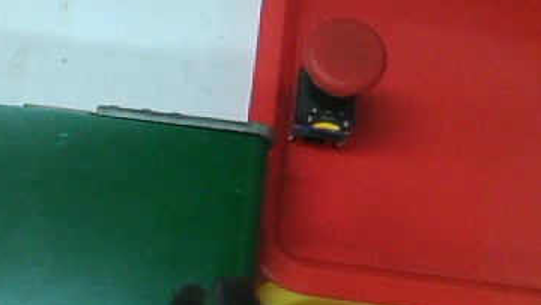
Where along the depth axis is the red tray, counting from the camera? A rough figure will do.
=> 39 centimeters
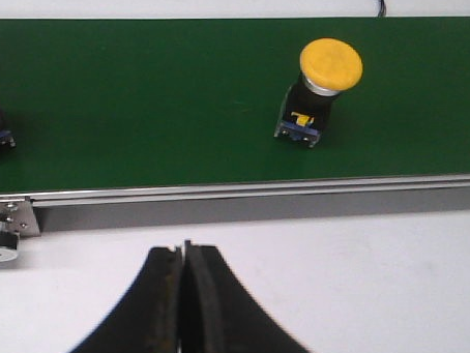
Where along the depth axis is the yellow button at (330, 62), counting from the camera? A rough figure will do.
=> 30 centimeters
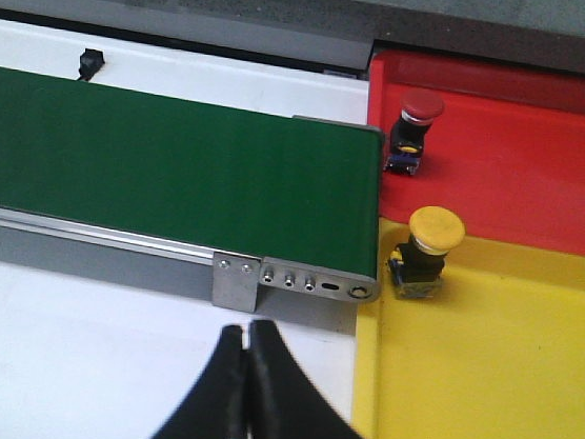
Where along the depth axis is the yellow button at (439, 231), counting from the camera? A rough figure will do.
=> 36 centimeters
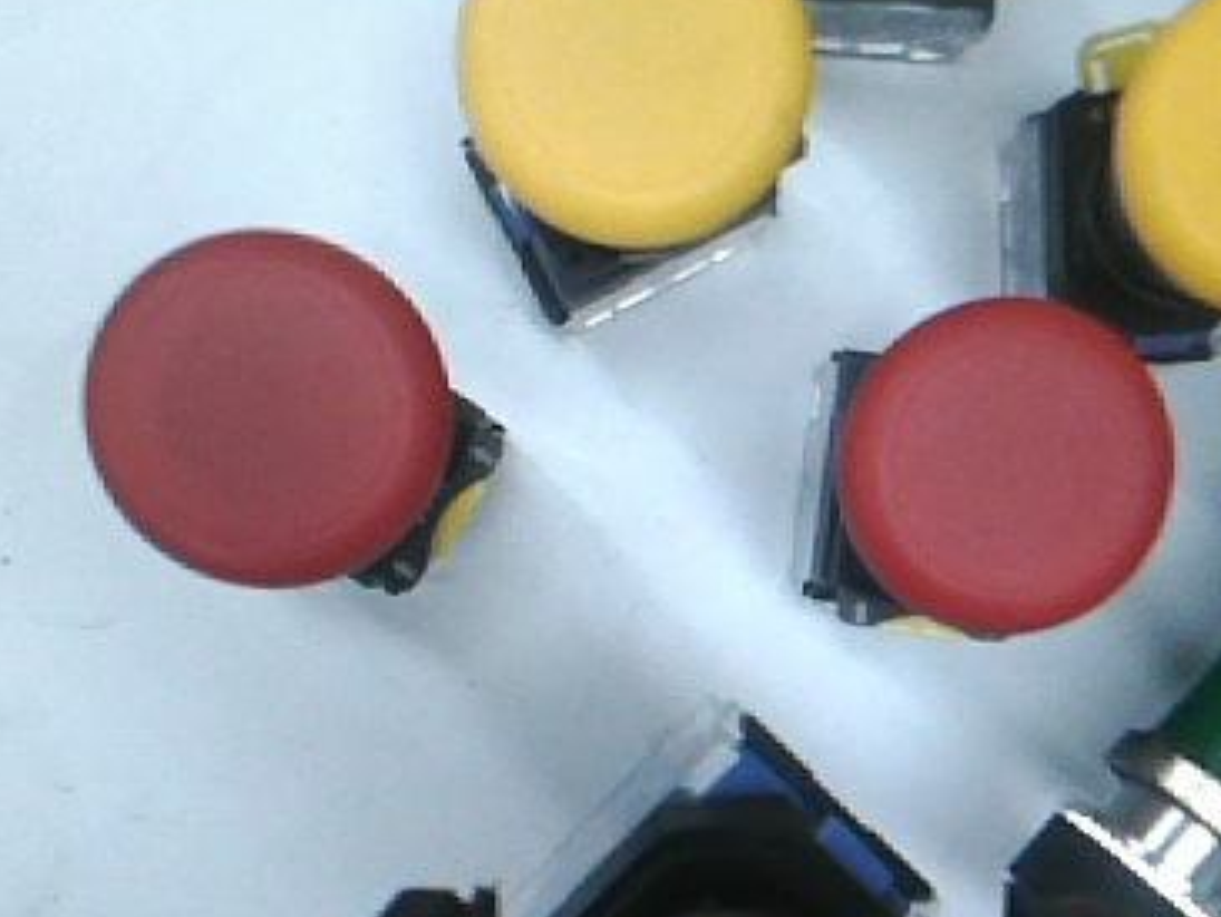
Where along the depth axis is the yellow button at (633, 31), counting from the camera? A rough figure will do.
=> 18 centimeters
